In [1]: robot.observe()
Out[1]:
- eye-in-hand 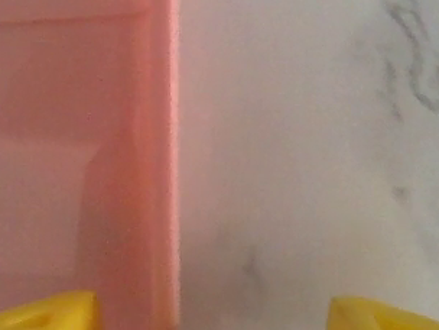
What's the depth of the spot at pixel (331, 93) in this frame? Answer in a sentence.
From where the picture was taken, the spot at pixel (331, 93) is about 3.7 inches away.

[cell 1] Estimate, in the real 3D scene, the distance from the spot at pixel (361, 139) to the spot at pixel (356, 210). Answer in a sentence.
Taking depth into account, the spot at pixel (361, 139) and the spot at pixel (356, 210) are 0.5 inches apart.

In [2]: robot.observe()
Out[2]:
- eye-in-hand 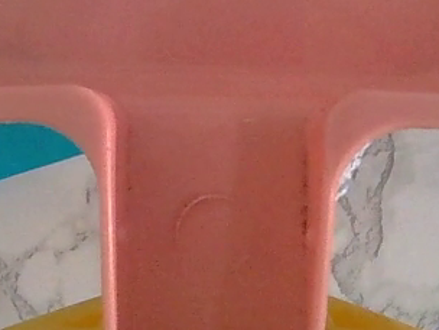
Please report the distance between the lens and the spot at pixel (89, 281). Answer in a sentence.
The distance from the camera to the spot at pixel (89, 281) is 6.0 inches.

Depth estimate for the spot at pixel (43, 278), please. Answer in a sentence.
The camera is separated from the spot at pixel (43, 278) by 6.0 inches.

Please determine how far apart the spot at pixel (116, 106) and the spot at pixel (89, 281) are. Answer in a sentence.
The distance of the spot at pixel (116, 106) from the spot at pixel (89, 281) is about 4.0 inches.

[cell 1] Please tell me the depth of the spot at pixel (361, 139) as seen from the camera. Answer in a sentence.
The camera sees the spot at pixel (361, 139) at a depth of 3.8 inches.

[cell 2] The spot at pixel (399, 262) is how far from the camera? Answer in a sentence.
The z-distance from the camera to the spot at pixel (399, 262) is 6.2 inches.

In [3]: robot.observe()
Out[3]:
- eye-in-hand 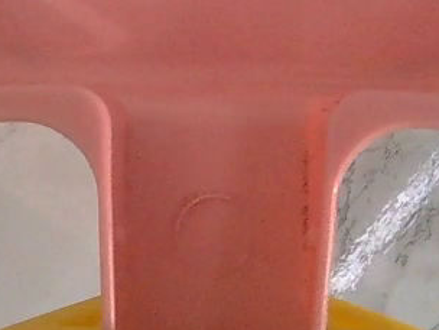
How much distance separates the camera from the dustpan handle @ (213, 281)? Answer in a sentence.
Seen from the camera, the dustpan handle @ (213, 281) lies at a depth of 2.4 inches.

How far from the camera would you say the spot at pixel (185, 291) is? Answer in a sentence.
The estimated depth of the spot at pixel (185, 291) from the camera is 2.4 inches.

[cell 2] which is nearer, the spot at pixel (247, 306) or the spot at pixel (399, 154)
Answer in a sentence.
Of the spot at pixel (247, 306) and the spot at pixel (399, 154), the lower depth value goes to the spot at pixel (247, 306).

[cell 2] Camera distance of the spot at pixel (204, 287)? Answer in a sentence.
The z-distance from the camera to the spot at pixel (204, 287) is 2.6 inches.

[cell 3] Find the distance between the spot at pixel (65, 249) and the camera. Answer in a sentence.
The camera depth at the spot at pixel (65, 249) is 7.2 inches.

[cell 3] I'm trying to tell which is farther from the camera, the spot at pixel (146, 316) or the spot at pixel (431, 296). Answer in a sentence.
Of the spot at pixel (146, 316) and the spot at pixel (431, 296), the one sitting further away is the spot at pixel (431, 296).

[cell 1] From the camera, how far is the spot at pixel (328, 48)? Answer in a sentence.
The camera sees the spot at pixel (328, 48) at a depth of 3.7 inches.

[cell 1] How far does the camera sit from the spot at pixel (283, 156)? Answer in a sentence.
From where the picture was taken, the spot at pixel (283, 156) is about 3.9 inches away.

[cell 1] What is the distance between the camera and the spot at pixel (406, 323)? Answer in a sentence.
The z-distance from the camera to the spot at pixel (406, 323) is 3.3 inches.

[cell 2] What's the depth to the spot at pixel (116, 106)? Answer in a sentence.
In camera coordinates, the spot at pixel (116, 106) has a depth of 2.4 inches.

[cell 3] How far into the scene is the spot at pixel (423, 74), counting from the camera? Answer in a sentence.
Relative to the camera, the spot at pixel (423, 74) sits at a depth of 3.6 inches.

